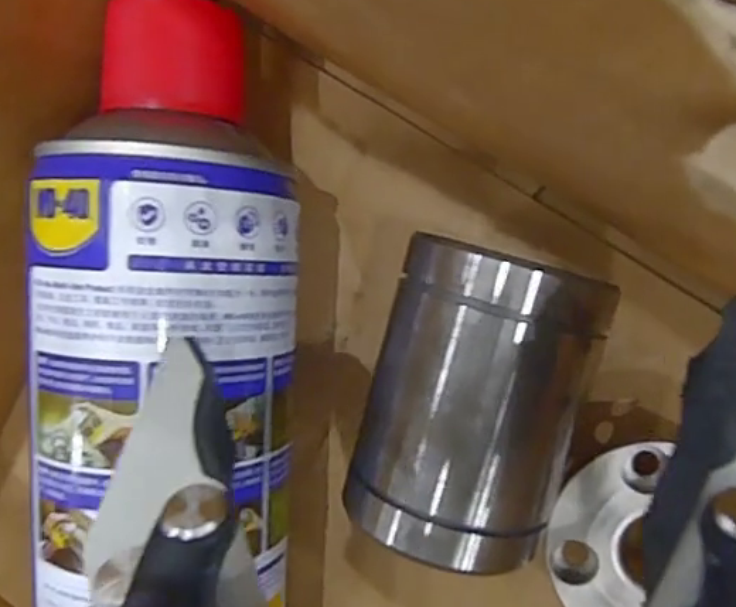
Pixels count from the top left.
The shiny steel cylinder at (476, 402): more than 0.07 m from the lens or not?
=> Yes.
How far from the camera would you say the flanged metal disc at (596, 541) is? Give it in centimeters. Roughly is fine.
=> 16
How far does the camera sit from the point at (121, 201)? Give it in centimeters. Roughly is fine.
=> 15
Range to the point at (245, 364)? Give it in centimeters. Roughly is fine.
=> 16
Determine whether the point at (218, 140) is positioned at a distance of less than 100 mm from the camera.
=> No.
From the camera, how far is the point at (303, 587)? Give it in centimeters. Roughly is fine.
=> 21
